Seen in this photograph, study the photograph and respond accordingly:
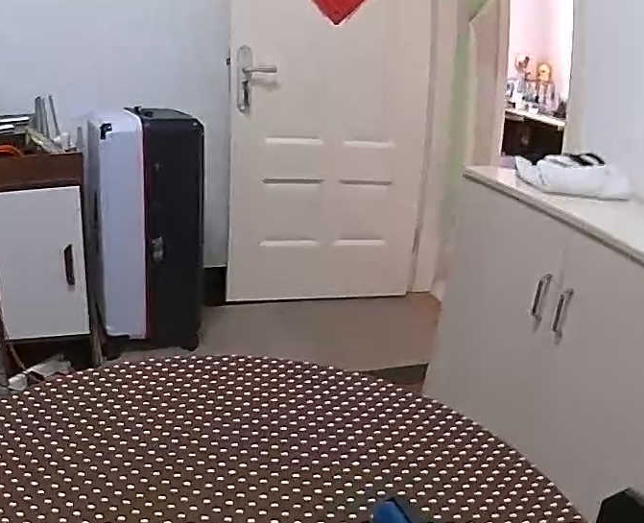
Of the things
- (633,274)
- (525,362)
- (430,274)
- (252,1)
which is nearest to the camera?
(633,274)

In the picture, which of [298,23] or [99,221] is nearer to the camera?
[99,221]

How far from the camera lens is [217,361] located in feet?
1.91

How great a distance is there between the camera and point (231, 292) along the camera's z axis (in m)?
2.37

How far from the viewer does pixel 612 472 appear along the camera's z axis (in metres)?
1.00

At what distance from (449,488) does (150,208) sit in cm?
149.6

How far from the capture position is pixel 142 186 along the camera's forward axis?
1.72m

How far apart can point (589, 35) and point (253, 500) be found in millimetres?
1659

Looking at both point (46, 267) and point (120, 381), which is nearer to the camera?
point (120, 381)

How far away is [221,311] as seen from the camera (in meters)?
2.33

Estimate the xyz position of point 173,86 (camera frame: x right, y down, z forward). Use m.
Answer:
(-0.522, -0.661, 2.088)

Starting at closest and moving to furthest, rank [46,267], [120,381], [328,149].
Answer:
[120,381], [46,267], [328,149]

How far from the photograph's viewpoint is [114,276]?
178.2 cm

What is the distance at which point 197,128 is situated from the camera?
1743mm

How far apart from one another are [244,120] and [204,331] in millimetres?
804

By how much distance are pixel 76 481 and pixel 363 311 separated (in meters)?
2.13

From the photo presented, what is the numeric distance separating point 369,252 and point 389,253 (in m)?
0.10

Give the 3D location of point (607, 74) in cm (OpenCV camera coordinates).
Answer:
(84.8, -54.4, 150.0)

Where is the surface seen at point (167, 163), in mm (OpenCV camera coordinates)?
(-456, -302, 1730)

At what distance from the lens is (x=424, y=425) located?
0.52 metres

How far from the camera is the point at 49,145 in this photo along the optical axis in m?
1.54

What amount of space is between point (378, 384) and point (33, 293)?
51.58 inches

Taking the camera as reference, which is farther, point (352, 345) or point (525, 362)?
point (352, 345)
